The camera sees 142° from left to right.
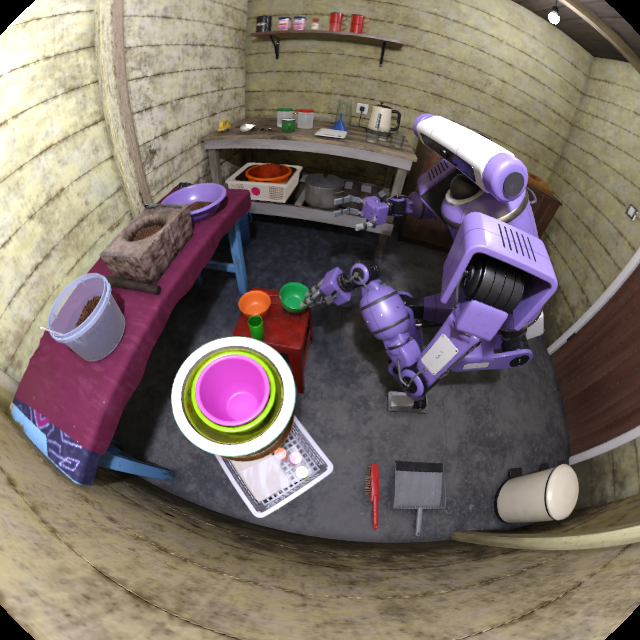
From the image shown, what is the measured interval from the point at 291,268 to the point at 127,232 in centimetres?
109.7

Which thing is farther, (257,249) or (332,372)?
(257,249)

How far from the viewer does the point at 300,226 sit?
76.60 inches

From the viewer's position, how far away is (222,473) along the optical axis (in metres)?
0.89

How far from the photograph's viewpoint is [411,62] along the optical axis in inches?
42.49

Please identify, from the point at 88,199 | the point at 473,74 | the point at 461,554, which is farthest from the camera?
the point at 473,74

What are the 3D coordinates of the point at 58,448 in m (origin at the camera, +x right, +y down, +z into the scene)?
(-0.631, 0.310, 0.333)

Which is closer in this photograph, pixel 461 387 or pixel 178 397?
pixel 178 397

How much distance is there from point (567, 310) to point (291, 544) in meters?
2.14

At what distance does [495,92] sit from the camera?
1.05 meters

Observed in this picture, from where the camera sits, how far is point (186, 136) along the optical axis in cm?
108.1

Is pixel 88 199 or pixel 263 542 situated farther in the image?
pixel 88 199

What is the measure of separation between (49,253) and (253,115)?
185.5 centimetres

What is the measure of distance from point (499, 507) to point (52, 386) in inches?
69.82

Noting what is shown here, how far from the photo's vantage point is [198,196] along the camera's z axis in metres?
0.94

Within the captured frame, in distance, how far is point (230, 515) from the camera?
783 mm

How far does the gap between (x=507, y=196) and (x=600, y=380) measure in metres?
1.62

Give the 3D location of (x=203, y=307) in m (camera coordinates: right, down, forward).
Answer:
(-0.675, -0.072, 1.391)

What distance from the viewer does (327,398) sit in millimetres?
1143

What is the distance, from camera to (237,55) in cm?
109.1

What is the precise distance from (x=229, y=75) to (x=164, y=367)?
6.447 feet

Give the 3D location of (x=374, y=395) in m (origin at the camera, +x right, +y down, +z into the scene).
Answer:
(0.258, 0.357, 1.168)

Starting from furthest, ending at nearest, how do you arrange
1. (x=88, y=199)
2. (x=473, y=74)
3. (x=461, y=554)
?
1. (x=473, y=74)
2. (x=88, y=199)
3. (x=461, y=554)
